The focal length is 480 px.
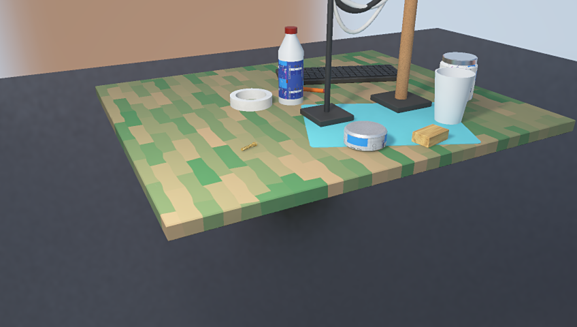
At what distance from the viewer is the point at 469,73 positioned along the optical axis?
1.05 m

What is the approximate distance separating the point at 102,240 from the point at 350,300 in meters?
1.19

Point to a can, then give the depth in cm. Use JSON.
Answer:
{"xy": [365, 136], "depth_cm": 91.6}

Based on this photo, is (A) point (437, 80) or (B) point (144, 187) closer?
(B) point (144, 187)

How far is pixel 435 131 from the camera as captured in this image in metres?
0.96

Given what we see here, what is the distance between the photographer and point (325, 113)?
108.1 centimetres

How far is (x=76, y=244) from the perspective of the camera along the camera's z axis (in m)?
2.22

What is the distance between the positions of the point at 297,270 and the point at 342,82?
99.5 centimetres

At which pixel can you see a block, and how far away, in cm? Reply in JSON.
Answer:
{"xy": [430, 135], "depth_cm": 94.5}

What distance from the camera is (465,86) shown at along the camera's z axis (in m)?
1.01

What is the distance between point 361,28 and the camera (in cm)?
104.4

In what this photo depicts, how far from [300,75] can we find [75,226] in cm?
169.3

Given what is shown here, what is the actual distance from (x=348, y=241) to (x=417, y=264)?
33.1 centimetres

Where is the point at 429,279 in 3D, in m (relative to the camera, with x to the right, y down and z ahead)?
(0.589, 0.484, 1.998)

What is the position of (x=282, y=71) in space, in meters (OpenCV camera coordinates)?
(-0.016, -0.220, 1.150)

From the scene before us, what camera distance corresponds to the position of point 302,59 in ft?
3.76

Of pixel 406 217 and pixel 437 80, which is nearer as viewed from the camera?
pixel 437 80

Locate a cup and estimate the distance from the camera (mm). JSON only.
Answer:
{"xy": [452, 93], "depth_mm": 1022}

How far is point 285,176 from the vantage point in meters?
0.84

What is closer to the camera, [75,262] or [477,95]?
[477,95]
